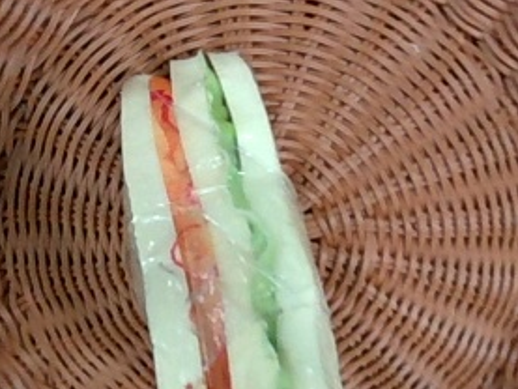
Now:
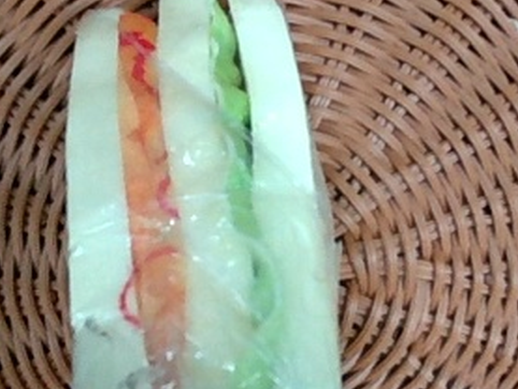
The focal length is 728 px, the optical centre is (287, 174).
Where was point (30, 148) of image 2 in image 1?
[94, 173]
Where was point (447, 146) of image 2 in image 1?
[375, 138]
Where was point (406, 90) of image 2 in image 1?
[342, 103]
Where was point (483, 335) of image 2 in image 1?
[417, 265]
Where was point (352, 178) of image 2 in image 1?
[312, 168]
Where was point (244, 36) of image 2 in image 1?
[226, 86]
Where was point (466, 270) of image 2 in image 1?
[399, 221]
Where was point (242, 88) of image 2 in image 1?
[229, 121]
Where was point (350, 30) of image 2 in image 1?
[298, 67]
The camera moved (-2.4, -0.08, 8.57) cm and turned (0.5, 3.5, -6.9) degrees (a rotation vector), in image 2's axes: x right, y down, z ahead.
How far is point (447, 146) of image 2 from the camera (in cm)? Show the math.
Match in image 1: (375, 138)
Lens distortion: small
Without the rotation = (375, 138) rotated by (-0.5, -3.5, 6.9) degrees = (334, 153)
Shift in x = 334 - 447 = -113 px
Pixels from centre = 334 - 287 = 47 px
Depth = (focal length * move right - pixels from centre * move ahead) / shift = (728 * (-2.4) - 47 * 8.57) / (-113) = (-1747.2 - 402.79) / (-113) = -2149.99 / (-113) = 19.0 cm
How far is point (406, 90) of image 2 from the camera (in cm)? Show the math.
Match in image 1: (342, 103)
Lens distortion: small
Without the rotation = (342, 103) rotated by (-0.5, -3.5, 6.9) degrees = (305, 114)
Shift in x = 305 - 406 = -101 px
Pixels from centre = 305 - 287 = 18 px
Depth = (focal length * move right - pixels from centre * move ahead) / shift = (728 * (-2.4) - 18 * 8.57) / (-101) = (-1747.2 - 154.26) / (-101) = -1901.46 / (-101) = 18.8 cm
